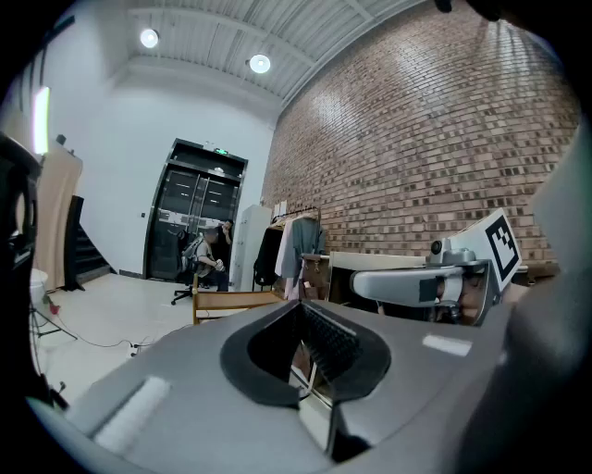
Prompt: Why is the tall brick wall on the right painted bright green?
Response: It isn't green; the brick wall is in brownish and grey tones.

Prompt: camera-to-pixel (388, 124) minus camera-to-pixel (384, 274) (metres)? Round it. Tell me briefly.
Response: It's 0.9 m deeper.

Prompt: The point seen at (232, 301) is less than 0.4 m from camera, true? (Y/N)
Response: N

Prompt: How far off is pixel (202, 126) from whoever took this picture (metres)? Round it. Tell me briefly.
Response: Estimated at 2.6 m.

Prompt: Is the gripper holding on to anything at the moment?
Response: It doesn't appear to be gripping any object.

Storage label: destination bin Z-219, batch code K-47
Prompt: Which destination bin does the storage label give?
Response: Bin Z-219

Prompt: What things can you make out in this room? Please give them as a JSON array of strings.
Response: ["brick wall", "white wall", "ceiling lights", "dark glass door", "exit sign", "people", "office chair", "clothes rack with clothes", "black-and-white square marker", "gripper", "cable on the floor"]

